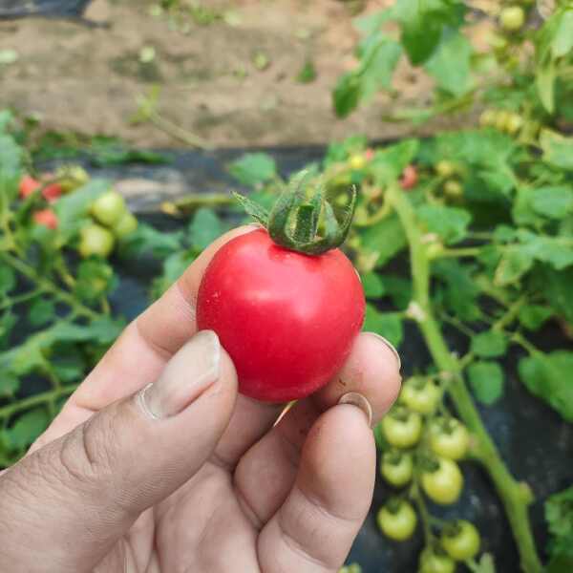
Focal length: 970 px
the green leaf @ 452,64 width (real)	3.6 centimeters.
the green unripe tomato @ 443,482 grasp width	2.2 centimeters.
